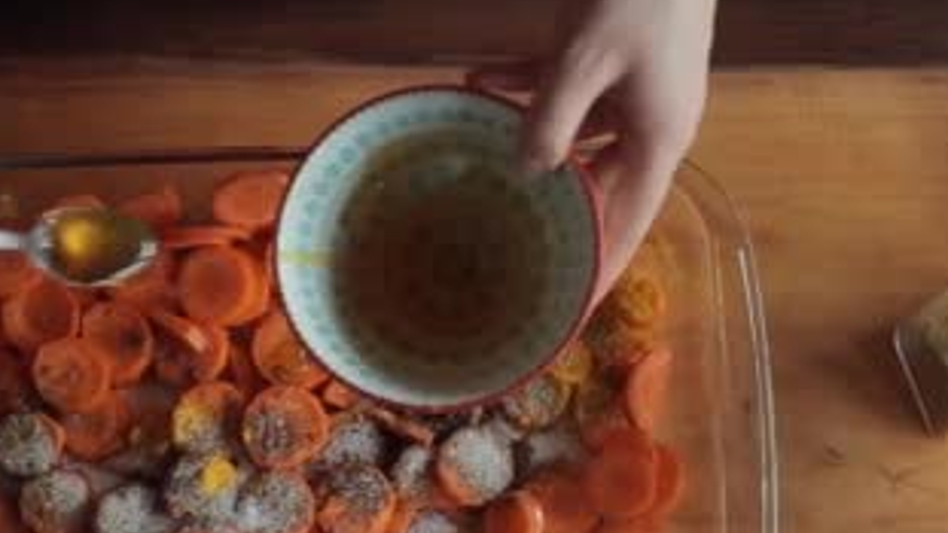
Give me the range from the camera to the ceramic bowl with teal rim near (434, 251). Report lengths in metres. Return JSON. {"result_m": 0.761}
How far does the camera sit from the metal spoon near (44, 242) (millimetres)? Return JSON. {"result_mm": 777}
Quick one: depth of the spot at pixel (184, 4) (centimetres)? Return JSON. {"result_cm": 91.5}
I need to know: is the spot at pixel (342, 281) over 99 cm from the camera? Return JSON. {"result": false}
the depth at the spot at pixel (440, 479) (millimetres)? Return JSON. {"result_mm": 807}
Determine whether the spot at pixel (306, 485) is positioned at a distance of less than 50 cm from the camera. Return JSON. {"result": false}
